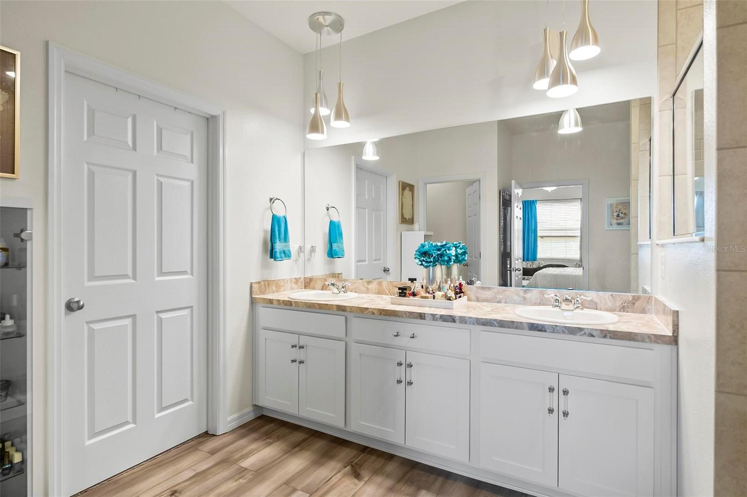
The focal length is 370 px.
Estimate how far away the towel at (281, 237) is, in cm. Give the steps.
Endpoints: (280, 214), (280, 261)
Physical size ≈ 34.1 cm
Size in the image = 261 − 214 = 47 px
Depth = focal length × physical size ÷ size in the image = 370 × 34.1 ÷ 47 = 268.4 cm
